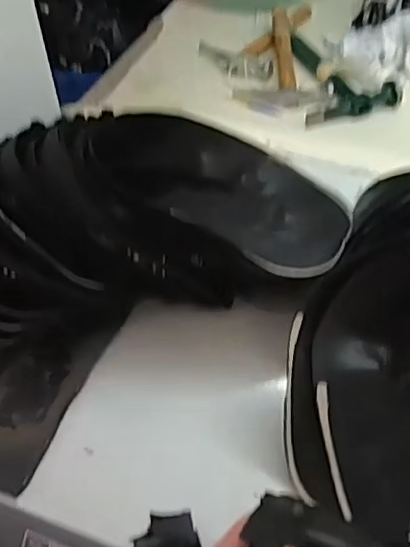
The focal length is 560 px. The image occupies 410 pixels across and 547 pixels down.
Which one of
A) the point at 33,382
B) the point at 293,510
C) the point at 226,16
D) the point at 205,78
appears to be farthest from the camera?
the point at 226,16

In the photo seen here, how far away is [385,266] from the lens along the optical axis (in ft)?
1.369

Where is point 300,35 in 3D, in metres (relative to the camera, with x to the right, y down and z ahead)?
(0.155, -0.381, 0.963)

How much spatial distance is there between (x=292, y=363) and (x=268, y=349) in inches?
2.64

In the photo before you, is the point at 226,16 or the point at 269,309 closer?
the point at 269,309

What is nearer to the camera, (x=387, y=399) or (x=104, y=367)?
(x=387, y=399)

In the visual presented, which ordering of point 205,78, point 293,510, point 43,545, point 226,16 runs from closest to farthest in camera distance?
point 293,510 < point 43,545 < point 205,78 < point 226,16

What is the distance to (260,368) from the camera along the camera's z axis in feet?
1.532

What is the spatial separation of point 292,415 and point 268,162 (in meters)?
0.254

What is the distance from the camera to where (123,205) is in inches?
17.29

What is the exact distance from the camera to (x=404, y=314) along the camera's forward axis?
1.353 ft

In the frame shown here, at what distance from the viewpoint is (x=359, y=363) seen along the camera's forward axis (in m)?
0.412

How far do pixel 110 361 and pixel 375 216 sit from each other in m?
0.249

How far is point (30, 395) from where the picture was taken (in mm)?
453

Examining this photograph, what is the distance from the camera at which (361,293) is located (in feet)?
1.375

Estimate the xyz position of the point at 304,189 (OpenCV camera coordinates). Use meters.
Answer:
(0.088, -0.073, 0.513)

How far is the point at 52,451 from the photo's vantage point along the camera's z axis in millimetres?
421

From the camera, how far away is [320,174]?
0.620 meters

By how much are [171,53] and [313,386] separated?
0.686 metres

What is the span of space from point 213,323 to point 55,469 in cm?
18.0

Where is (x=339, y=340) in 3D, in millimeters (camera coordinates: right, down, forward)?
(100, 51, 418)

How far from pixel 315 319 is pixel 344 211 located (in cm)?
11.6

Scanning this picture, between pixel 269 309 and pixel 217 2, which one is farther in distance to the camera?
pixel 217 2
